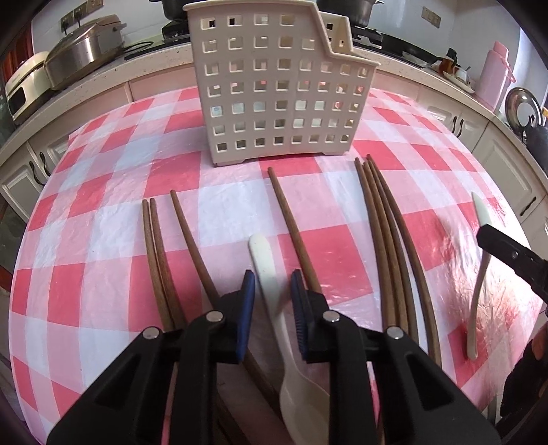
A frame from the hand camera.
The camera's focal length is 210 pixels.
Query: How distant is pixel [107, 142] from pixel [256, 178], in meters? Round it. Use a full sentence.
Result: The actual distance between pixel [256, 178] and pixel [107, 142] is close to 0.26m.
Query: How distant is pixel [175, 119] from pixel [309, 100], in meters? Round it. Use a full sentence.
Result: The actual distance between pixel [309, 100] and pixel [175, 119] is close to 0.21m.
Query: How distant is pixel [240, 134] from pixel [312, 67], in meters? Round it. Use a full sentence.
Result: The actual distance between pixel [312, 67] and pixel [240, 134] is close to 0.08m.
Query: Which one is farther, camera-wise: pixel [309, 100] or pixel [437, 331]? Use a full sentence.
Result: Of the pair pixel [309, 100] and pixel [437, 331], the one farther out is pixel [309, 100].
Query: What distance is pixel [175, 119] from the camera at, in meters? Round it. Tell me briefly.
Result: The estimated depth of pixel [175, 119] from the camera is 0.25m.
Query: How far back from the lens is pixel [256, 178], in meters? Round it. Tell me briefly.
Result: In camera coordinates, pixel [256, 178] has a depth of 0.18m.
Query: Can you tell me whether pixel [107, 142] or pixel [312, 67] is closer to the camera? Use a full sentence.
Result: Checking pixel [107, 142] against pixel [312, 67], the one with less depth is pixel [312, 67].
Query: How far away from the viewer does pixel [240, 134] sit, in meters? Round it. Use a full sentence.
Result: The distance from the camera to pixel [240, 134] comes out to 0.17m.
